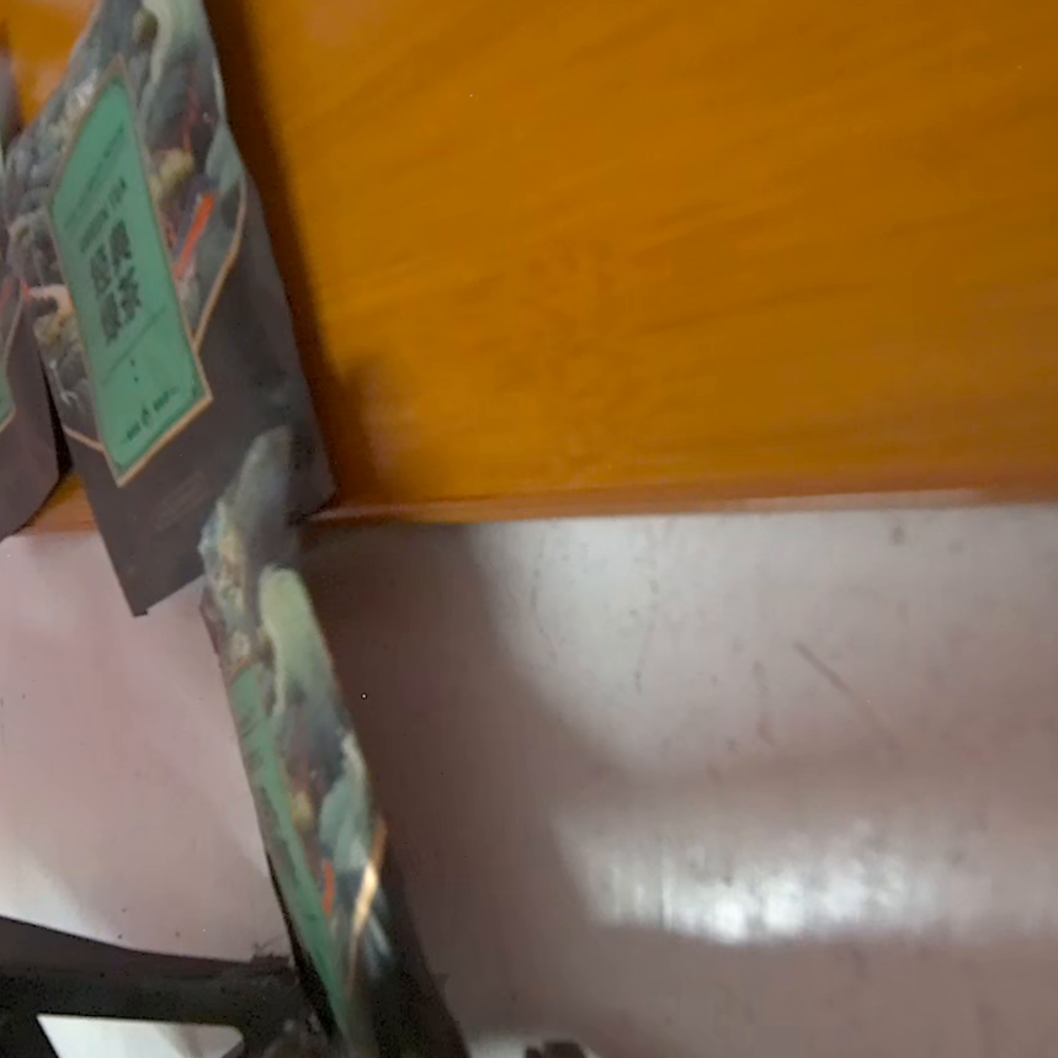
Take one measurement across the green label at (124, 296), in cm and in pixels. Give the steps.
Actual size ≈ 5.1 cm
Opposite edges: (82, 129), (161, 444)
Apparent size = √((161 − 82)² + (444 − 129)²) = 325 px
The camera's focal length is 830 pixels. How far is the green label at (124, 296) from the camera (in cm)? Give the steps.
Distance from the camera = focal length × actual size / apparent size = 830 × 5.1 / 325 = 13.0 cm
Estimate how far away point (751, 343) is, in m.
0.07
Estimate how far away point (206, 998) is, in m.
0.14
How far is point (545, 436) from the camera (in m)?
0.09
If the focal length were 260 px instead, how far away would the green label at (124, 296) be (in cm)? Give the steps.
Distance from the camera = focal length × actual size / apparent size = 260 × 5.1 / 325 = 4.1 cm
